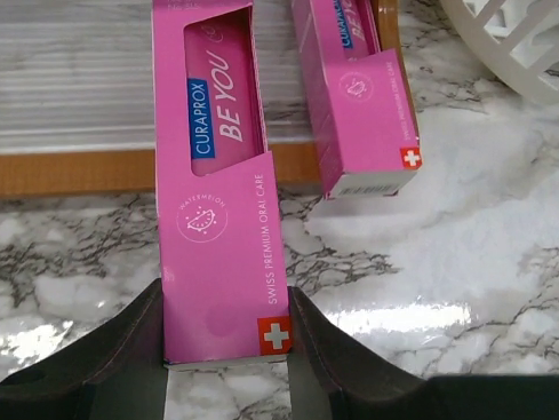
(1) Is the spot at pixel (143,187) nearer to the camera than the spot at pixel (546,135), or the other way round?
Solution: spot at pixel (143,187)
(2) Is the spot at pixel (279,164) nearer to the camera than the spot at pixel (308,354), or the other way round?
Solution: spot at pixel (308,354)
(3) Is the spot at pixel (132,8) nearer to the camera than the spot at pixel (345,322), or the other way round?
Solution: spot at pixel (345,322)
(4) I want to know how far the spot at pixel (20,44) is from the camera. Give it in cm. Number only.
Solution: 24.6
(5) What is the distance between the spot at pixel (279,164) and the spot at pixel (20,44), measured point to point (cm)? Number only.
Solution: 16.2
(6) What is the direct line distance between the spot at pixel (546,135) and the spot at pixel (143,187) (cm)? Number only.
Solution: 24.6
